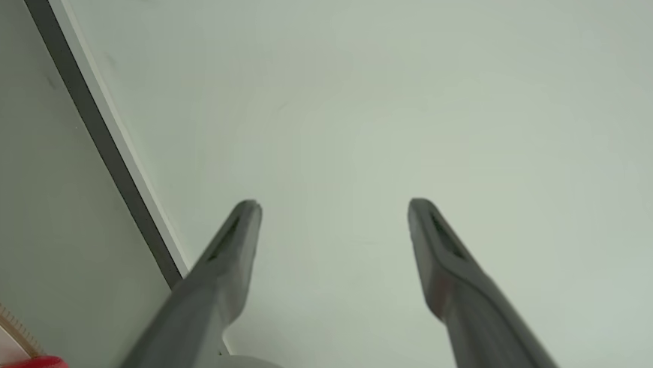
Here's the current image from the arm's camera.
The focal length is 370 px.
(1) Measure how far the spot at pixel x=17, y=130 and the spot at pixel x=271, y=116 are from each other. Give it in meters. Number only.
Solution: 0.388
(2) What distance is there between the spot at pixel x=643, y=66 and the spot at pixel x=330, y=264 in meters? Number only.
Solution: 0.667
(3) Under 1.5 meters from the camera, the spot at pixel x=330, y=264?
Solution: Yes.
(4) I want to know how far the spot at pixel x=361, y=146 is from the camera. Give it in meters. Number only.
Solution: 0.669
(5) How far away from the viewer does the spot at pixel x=271, y=116 sit in meters? Number only.
Solution: 0.648
(6) Which object, the spot at pixel x=17, y=130 or the spot at pixel x=204, y=166, has more distance to the camera?
Solution: spot at pixel x=204, y=166
(7) Camera distance of the spot at pixel x=643, y=66 in meters? Number only.
Solution: 0.566
(8) How far back from the lens is the spot at pixel x=121, y=48 in meters? Number only.
Solution: 0.599
